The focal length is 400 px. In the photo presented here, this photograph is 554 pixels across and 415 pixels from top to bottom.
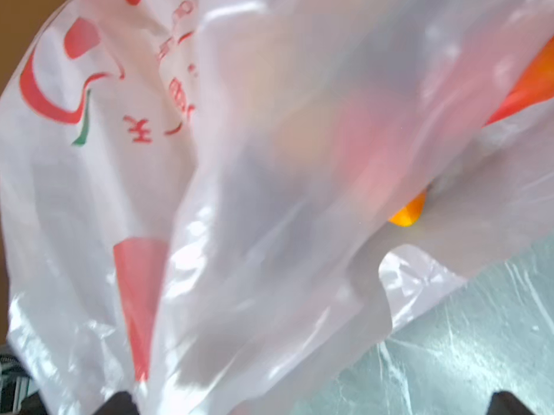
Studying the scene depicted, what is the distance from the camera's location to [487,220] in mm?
212

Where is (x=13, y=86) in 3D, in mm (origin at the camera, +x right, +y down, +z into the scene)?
(-124, -55, 202)

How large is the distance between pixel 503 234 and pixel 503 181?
0.027 m

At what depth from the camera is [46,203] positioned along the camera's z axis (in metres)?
0.193

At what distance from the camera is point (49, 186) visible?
0.192 m

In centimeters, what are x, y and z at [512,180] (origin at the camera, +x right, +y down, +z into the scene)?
(12.7, -1.4, 20.1)

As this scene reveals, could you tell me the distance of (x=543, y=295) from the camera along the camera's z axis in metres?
0.198

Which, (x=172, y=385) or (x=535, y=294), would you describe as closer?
(x=172, y=385)

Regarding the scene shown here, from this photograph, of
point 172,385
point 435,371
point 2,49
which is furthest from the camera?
point 2,49

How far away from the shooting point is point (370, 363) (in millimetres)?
276

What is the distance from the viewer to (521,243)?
7.95 inches

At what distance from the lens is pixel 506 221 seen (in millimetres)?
205

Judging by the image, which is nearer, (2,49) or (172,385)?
(172,385)

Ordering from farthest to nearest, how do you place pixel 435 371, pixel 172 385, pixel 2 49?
pixel 2 49 > pixel 435 371 > pixel 172 385

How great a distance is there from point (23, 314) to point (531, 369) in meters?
0.258

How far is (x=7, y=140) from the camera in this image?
202 millimetres

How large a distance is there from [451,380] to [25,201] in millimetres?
249

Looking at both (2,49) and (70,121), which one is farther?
(2,49)

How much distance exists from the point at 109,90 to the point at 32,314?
0.343 ft

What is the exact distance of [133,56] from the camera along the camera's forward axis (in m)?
0.180

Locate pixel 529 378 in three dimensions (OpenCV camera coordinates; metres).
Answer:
(0.138, 0.087, 0.208)

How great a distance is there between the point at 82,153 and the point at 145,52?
0.163ft

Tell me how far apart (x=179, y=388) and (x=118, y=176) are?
3.28 inches
